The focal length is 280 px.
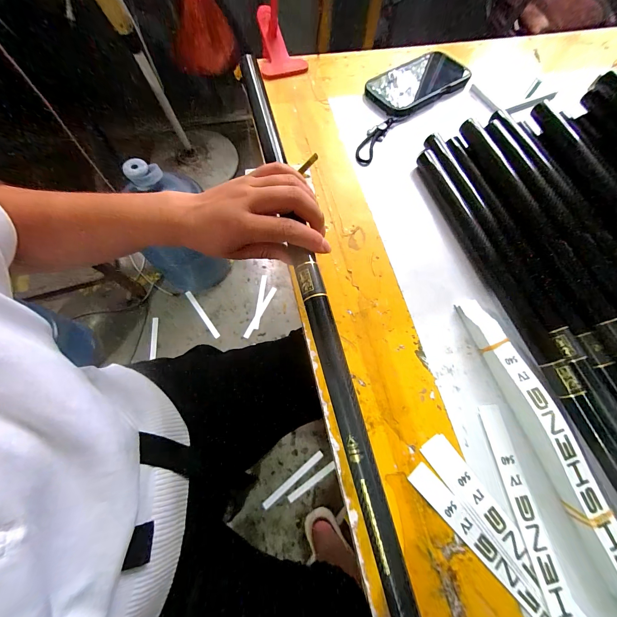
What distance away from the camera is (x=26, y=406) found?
0.196 metres

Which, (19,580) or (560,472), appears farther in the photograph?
(560,472)

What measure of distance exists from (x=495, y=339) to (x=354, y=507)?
196 millimetres

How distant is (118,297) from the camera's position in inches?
40.07

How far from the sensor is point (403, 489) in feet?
0.761

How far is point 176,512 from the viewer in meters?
0.301

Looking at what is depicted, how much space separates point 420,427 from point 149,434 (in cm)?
28.8

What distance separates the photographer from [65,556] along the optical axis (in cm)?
21.6

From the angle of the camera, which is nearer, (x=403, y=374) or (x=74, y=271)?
(x=403, y=374)

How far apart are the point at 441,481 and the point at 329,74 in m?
0.549

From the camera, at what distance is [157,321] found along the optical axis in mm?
1002

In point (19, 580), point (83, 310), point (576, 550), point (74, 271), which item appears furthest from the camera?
point (83, 310)

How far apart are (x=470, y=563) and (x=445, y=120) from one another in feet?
1.744

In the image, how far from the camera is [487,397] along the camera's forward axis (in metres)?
0.261

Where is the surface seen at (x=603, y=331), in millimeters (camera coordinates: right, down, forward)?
(276, 21, 259)

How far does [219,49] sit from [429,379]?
1512mm

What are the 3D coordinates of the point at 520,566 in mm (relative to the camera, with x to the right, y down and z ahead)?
(164, 200, 215)

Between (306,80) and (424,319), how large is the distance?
40.1 cm

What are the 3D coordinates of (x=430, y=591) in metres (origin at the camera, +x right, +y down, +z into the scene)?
(0.092, 0.212, 0.207)

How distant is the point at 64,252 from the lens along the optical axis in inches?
10.76

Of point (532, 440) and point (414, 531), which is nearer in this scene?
point (414, 531)

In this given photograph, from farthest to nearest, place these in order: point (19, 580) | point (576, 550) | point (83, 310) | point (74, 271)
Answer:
point (83, 310) > point (74, 271) > point (576, 550) > point (19, 580)

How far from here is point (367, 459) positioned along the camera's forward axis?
188mm
